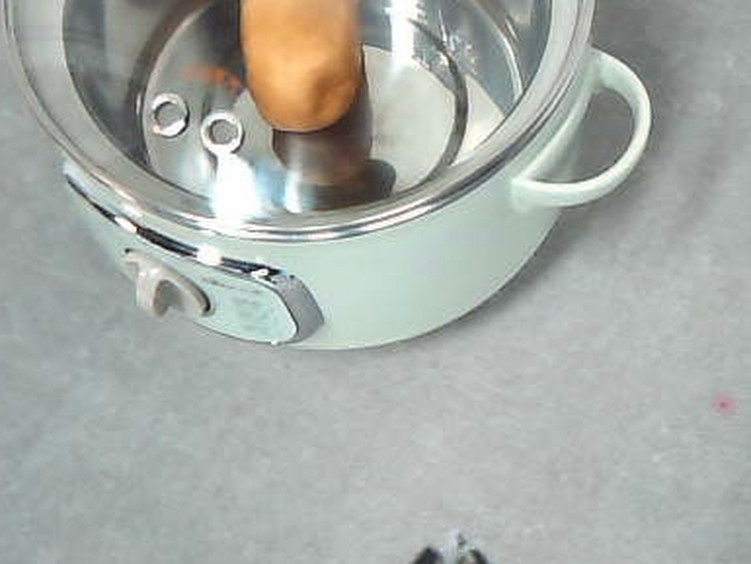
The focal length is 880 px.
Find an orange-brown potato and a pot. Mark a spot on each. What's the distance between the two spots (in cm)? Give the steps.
Orange-brown potato: at (301, 47), depth ≈ 37.3 cm
Pot: at (385, 264), depth ≈ 35.4 cm
Offset across the image ≈ 10.1 cm
Depth offset = 37.3 - 35.4 = 1.9 cm
Total distance = sqrt(offset across the image^2 + depth offset^2) = sqrt(10.1^2 + 1.9^2) = 10.3 cm
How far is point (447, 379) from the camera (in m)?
0.45
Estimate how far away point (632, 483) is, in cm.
43.8
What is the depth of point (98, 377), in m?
0.46
